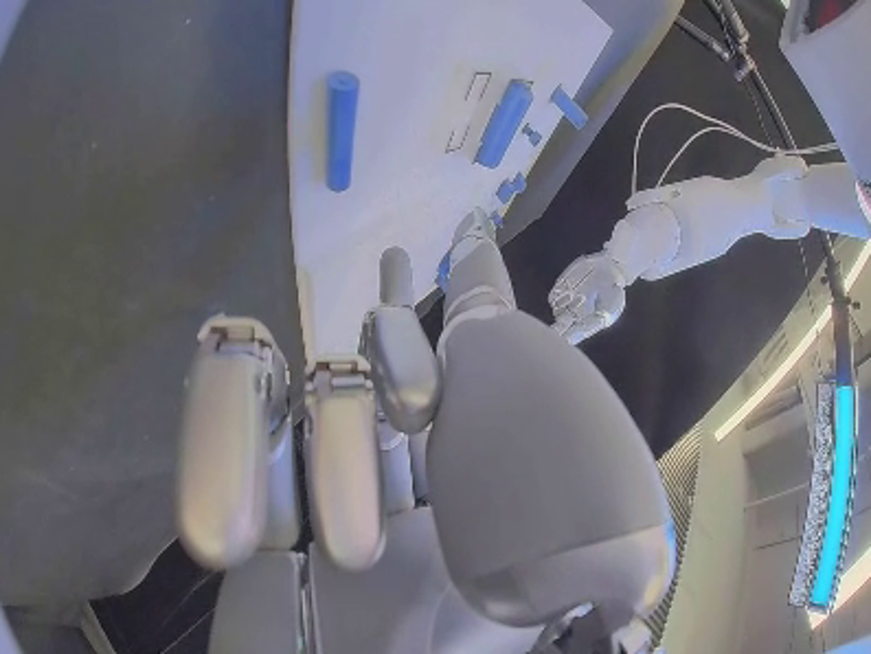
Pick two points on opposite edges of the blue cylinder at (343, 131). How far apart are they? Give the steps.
True size ≈ 4.9 cm
Edges: (343, 71), (343, 189)
Apparent size = 189 − 71 = 118 px
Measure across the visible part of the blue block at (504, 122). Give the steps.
True size ≈ 6.4 cm
Edges: (483, 166), (525, 82)
Apparent size = √((525 − 483)² + (166 − 82)²) = 94 px
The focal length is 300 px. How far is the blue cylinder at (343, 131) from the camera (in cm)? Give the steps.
Depth = focal length × true size ÷ apparent size = 300 × 4.9 ÷ 118 = 12.5 cm
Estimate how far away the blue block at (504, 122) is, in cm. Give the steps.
Depth = focal length × true size ÷ apparent size = 300 × 6.4 ÷ 94 = 20.4 cm
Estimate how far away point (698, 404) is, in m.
0.970
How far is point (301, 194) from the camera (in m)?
0.139
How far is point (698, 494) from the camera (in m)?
1.479
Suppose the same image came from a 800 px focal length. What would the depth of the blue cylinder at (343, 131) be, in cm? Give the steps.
Depth = focal length × true size ÷ apparent size = 800 × 4.9 ÷ 118 = 33.2 cm
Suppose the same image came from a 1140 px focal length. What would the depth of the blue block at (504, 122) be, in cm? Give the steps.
Depth = focal length × true size ÷ apparent size = 1140 × 6.4 ÷ 94 = 77.6 cm
